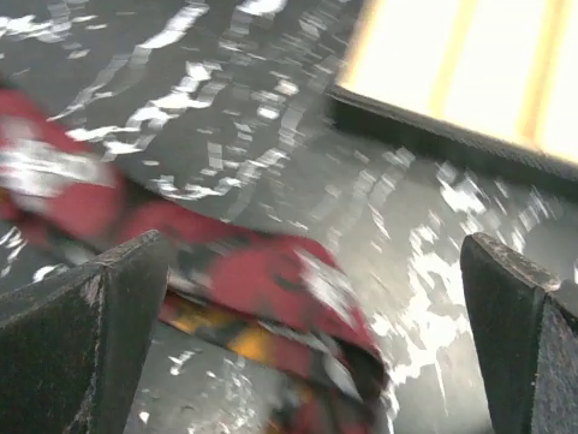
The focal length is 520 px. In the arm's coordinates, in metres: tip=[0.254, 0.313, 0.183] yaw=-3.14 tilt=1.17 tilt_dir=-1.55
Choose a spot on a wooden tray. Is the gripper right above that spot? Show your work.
Wooden tray: at (531, 5)
Spot straight below the gripper: (335, 293)
Offset right in the picture ≈ 0.139 m
Offset up in the picture ≈ 0.197 m
Picture right, in the arm's axes = (cos(yaw), sin(yaw)) = (cos(-3.14), sin(-3.14)) = (-1.000, -0.002)
Picture up, in the arm's axes = (-sin(yaw), cos(yaw)) = (0.002, -1.000)
Move = offset right * picture right + offset up * picture up = 0.139 * (-1.000, -0.002) + 0.197 * (0.002, -1.000) = (-0.139, -0.197) m
Goal = tip + move = (0.254, 0.313) + (-0.139, -0.197) = (0.115, 0.116) m
Distance to move = sqrt((-0.139)^2 + (-0.197)^2) = 0.241 m
Lined up (within 0.02 m)? 0.241 >= 0.02, so no
